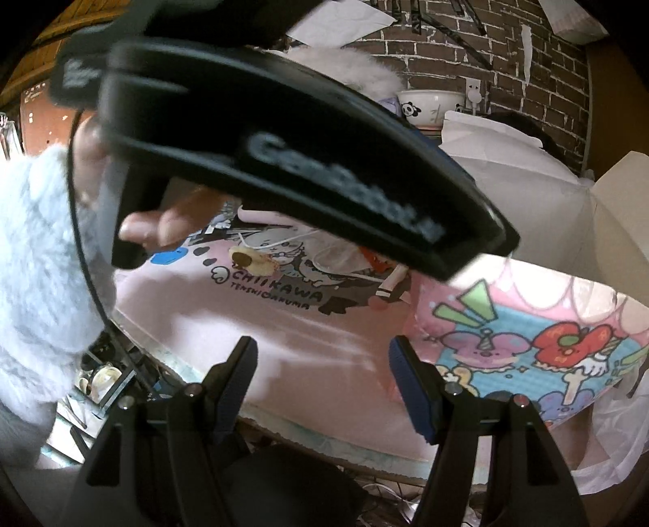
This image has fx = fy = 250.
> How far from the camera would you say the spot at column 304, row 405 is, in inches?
The spot at column 304, row 405 appears at a camera distance of 6.7 in.
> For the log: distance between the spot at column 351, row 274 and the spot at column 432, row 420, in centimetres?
Measured point to point, the spot at column 351, row 274 and the spot at column 432, row 420 are 22.1 cm apart.
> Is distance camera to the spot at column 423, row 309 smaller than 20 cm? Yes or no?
yes
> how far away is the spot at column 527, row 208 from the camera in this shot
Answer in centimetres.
The estimated depth of the spot at column 527, row 208 from the camera is 15.4 cm.
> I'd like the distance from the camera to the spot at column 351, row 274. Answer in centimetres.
The depth of the spot at column 351, row 274 is 28.1 cm.
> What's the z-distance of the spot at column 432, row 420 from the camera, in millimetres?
Measured from the camera, the spot at column 432, row 420 is 65 mm away.
